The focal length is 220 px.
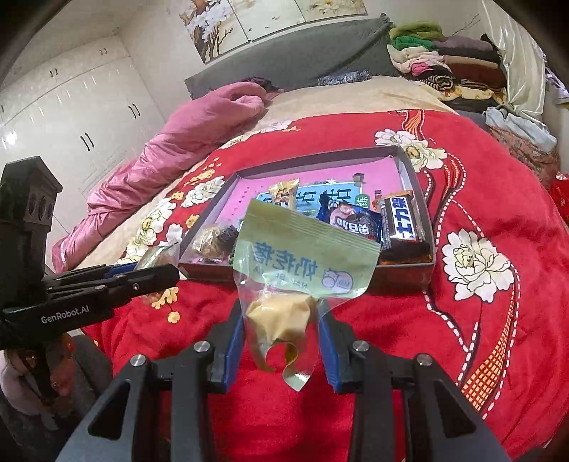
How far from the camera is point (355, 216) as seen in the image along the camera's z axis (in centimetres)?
18.7

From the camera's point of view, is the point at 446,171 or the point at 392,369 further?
the point at 446,171

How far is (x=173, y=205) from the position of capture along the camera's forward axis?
1.468ft

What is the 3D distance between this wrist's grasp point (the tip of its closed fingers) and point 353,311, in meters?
0.078

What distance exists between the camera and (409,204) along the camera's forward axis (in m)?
0.165

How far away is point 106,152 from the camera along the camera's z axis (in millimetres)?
1662

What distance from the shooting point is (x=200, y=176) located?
0.525m

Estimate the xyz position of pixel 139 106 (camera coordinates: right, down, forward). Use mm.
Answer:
(-1848, -1851, 1930)

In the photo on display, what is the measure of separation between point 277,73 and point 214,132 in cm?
142.2

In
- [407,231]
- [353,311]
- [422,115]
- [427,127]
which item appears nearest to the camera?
[407,231]

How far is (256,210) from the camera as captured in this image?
11.2 centimetres

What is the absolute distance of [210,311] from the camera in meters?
0.230

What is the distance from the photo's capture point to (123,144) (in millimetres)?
1843

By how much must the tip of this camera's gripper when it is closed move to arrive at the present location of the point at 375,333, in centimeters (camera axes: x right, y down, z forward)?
(7.4, 3.2, 2.6)

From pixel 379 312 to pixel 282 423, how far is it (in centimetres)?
12.1

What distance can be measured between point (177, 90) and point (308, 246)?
300.6cm

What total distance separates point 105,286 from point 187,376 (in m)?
0.083

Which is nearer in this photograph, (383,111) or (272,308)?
(272,308)

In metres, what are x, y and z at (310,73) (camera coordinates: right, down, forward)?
(0.253, -1.572, 1.479)

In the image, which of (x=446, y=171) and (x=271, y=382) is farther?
(x=446, y=171)

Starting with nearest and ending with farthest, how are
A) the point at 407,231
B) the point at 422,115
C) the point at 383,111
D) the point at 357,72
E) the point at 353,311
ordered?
the point at 407,231 → the point at 353,311 → the point at 422,115 → the point at 383,111 → the point at 357,72

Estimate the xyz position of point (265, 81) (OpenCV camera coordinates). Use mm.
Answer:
(-148, -1452, 1491)

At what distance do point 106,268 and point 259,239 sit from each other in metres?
0.154

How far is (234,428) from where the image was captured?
0.134 meters

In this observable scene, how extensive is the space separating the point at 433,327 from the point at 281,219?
0.472ft

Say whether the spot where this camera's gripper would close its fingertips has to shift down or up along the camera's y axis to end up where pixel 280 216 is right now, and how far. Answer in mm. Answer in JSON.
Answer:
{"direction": "up", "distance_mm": 53}

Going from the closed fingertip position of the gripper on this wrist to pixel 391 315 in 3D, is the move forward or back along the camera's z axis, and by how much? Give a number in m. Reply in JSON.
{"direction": "forward", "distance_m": 0.032}
